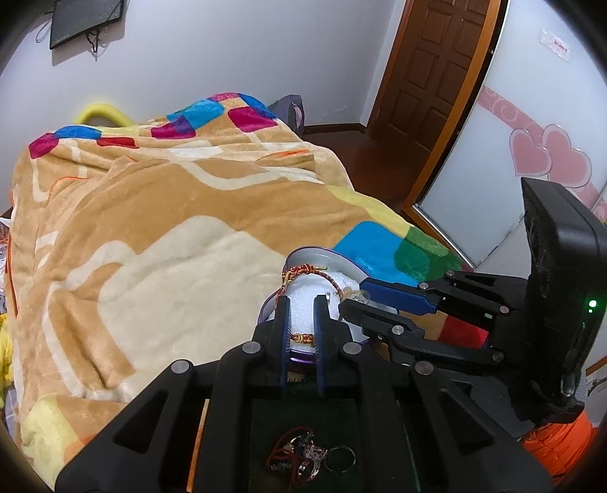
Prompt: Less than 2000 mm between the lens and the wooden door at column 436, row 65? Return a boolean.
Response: True

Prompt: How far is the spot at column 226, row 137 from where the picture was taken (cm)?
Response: 51.2

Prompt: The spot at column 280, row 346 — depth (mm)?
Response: 81

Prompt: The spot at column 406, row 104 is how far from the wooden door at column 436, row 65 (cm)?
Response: 45.3

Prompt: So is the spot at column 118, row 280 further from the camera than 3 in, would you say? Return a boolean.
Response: True

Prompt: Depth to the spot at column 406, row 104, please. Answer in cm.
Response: 149.2

